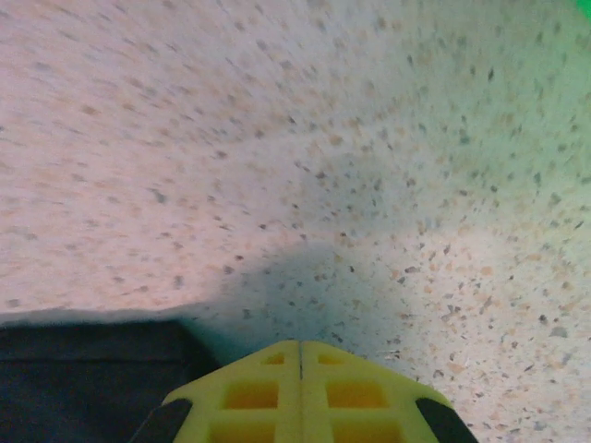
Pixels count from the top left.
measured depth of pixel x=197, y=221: 13 cm
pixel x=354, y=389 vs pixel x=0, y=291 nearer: pixel x=354, y=389
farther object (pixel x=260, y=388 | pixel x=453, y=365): pixel x=453, y=365
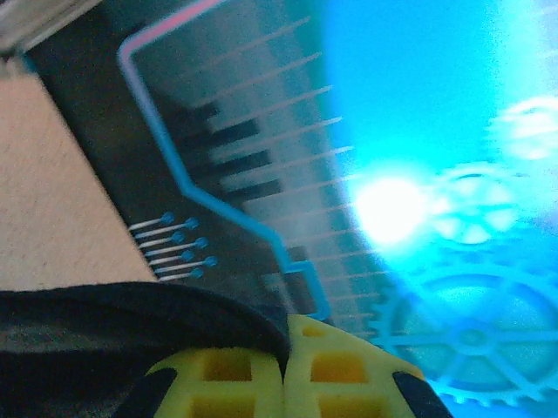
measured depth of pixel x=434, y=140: 38 cm
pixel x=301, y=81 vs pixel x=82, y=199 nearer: pixel x=301, y=81
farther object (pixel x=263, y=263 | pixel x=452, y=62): pixel x=263, y=263
